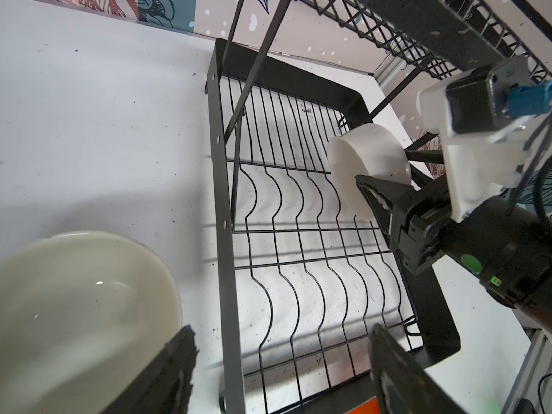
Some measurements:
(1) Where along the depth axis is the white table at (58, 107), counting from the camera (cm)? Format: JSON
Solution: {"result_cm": 25}
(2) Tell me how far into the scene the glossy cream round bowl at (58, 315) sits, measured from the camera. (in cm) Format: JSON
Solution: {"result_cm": 17}
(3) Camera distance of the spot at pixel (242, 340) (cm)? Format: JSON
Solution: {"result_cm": 24}
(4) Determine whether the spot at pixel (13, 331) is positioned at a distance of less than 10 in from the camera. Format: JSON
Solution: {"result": true}
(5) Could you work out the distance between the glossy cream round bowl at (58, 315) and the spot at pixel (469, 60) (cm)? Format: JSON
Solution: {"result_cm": 33}
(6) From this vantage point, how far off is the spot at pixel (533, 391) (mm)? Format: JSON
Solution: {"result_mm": 414}
